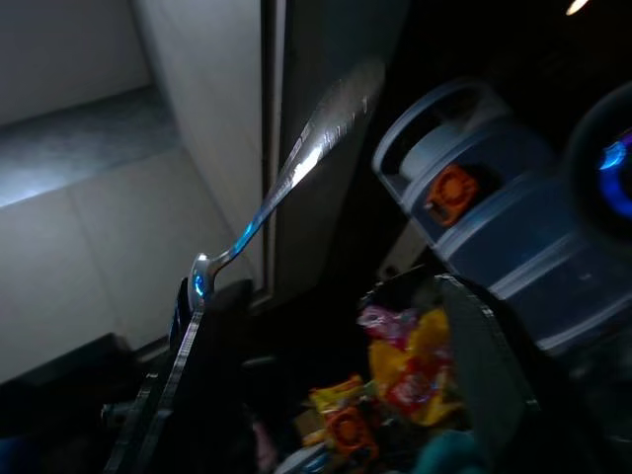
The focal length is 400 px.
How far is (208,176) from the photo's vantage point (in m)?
1.214

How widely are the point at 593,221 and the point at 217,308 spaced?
0.425 meters

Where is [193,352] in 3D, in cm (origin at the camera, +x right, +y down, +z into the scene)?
(-2.4, 2.3, 7.6)

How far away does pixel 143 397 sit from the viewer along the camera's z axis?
0.069 metres

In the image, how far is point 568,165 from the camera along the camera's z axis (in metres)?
0.409

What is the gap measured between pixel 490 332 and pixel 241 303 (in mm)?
55

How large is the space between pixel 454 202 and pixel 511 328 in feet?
1.579

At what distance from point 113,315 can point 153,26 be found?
733 millimetres

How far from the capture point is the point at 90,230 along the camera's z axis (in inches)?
43.67

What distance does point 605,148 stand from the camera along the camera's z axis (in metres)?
0.378

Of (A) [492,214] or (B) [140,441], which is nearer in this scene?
(B) [140,441]

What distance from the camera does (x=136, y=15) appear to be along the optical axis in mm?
1049

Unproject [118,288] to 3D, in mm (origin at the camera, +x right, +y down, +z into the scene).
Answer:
(-533, 160, 1073)

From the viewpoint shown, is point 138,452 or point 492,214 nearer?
point 138,452

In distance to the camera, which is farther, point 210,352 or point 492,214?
point 492,214

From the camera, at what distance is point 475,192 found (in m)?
0.516

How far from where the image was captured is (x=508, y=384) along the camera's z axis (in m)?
0.071
